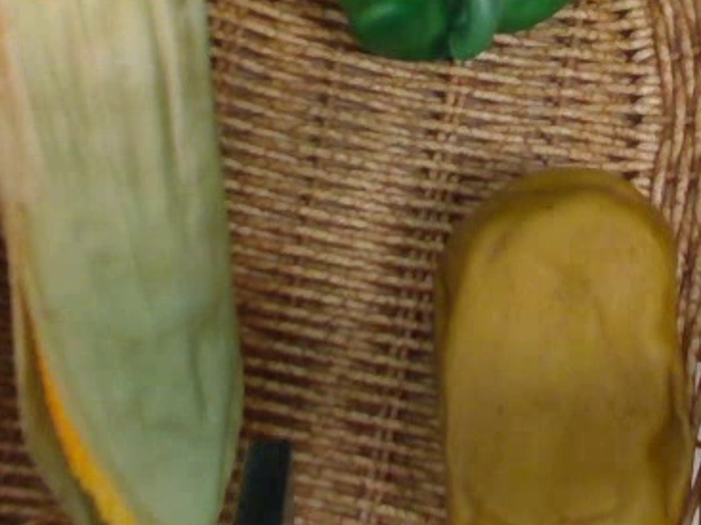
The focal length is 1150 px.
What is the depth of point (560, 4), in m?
0.28
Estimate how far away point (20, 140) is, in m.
0.25
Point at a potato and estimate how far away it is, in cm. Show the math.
Position in the image: (564, 382)
Edges: (441, 387), (689, 377)
Size in the image = sqrt((689 - 441)^2 + (387 - 377)^2) = 248 px
True size: about 5.1 cm
Distance = focal length * true size / size in the image = 1150 * 5.1 / 248 = 23.6 cm
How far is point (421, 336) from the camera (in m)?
0.29
